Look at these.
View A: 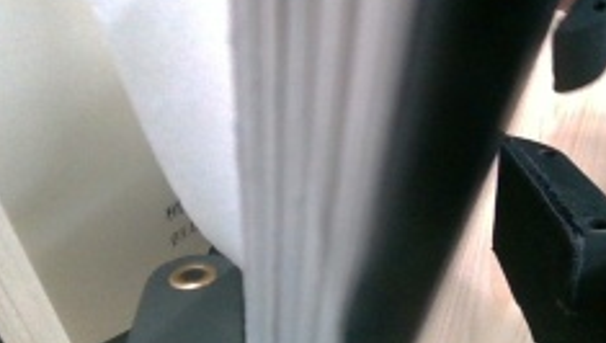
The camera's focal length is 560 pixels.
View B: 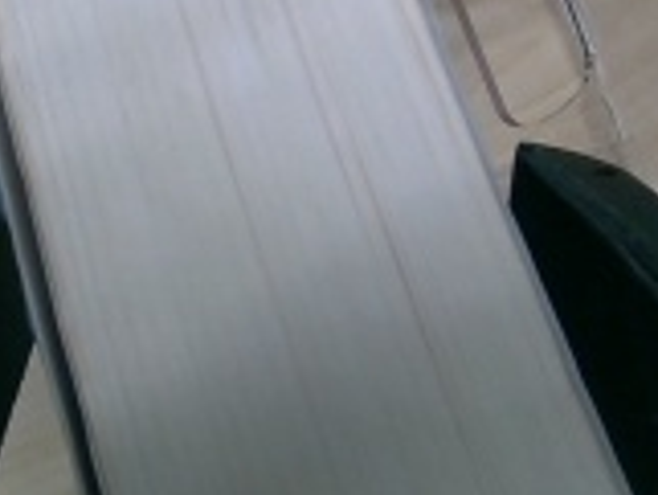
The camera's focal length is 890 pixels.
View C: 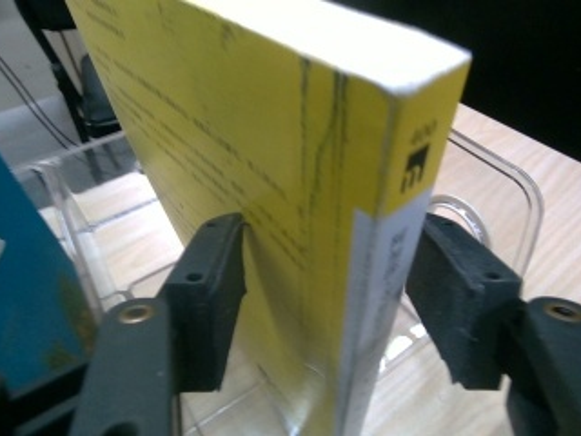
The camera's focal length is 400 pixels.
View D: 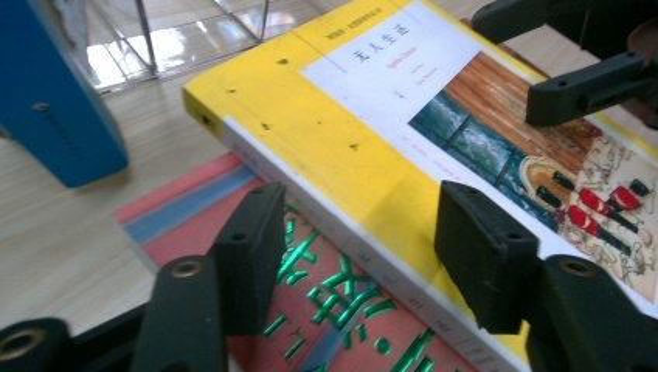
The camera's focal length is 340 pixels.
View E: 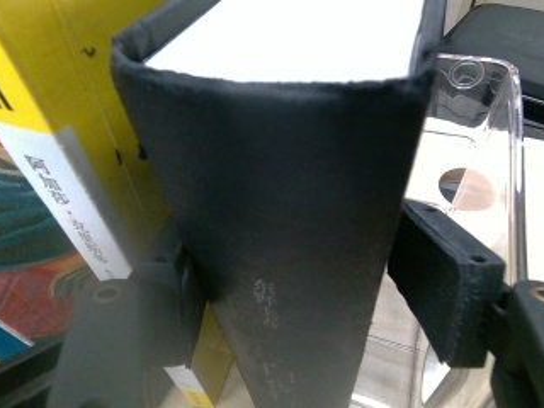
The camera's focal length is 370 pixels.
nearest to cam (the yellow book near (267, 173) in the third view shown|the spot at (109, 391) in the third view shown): The spot at (109, 391) in the third view shown.
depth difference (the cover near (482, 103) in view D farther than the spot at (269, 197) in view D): 70 mm.
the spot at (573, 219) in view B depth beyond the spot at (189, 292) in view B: 24 mm.
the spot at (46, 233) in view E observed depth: 122 mm.
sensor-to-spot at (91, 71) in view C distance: 1050 mm.
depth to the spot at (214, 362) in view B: 69 mm.
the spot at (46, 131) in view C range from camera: 1310 mm.
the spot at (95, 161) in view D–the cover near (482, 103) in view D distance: 178 mm.
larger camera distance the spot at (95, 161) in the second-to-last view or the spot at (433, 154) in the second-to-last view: The spot at (95, 161) in the second-to-last view.
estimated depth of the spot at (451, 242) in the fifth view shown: 77 mm.
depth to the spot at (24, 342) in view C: 147 mm.
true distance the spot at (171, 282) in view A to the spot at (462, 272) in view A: 198 mm.
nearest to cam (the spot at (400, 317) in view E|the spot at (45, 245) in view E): The spot at (45, 245) in view E.
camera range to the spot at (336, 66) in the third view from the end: 51 mm.
